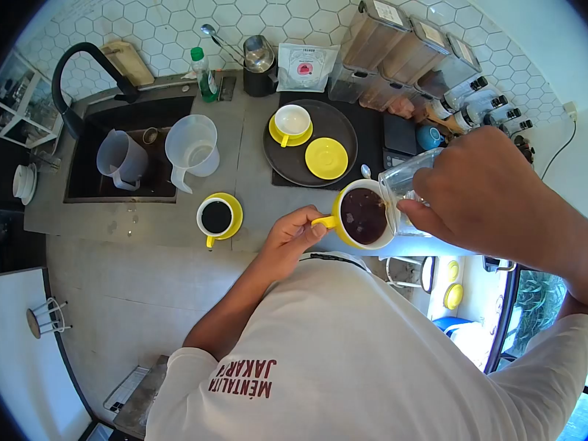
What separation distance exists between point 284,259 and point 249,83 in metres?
0.57

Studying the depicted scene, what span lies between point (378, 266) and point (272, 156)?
1.24m

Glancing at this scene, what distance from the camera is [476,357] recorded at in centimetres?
71.9

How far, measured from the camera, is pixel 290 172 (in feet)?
2.02

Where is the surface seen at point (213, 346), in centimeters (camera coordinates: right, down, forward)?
(-13.6, 20.4, 31.1)

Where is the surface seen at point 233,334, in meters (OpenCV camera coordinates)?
(-0.097, 0.177, 0.311)

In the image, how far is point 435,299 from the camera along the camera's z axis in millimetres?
992

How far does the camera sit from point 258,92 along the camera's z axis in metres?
0.60

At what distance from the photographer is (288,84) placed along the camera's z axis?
591mm

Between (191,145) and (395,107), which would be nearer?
(191,145)

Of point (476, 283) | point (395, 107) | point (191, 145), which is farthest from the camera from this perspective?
point (476, 283)

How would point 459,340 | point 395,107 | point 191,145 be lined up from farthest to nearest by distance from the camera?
1. point 459,340
2. point 395,107
3. point 191,145

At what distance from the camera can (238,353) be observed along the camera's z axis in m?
0.20

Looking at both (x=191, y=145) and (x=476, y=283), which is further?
(x=476, y=283)

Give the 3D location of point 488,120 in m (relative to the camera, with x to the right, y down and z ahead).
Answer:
(0.715, -0.389, 0.544)

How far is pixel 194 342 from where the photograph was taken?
1.046 ft

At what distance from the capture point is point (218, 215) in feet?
1.78

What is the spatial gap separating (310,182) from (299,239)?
0.36 metres

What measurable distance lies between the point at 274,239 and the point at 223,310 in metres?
0.14

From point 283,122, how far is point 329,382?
59.4cm

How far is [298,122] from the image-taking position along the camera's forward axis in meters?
0.59

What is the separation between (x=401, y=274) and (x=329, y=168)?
1240 mm
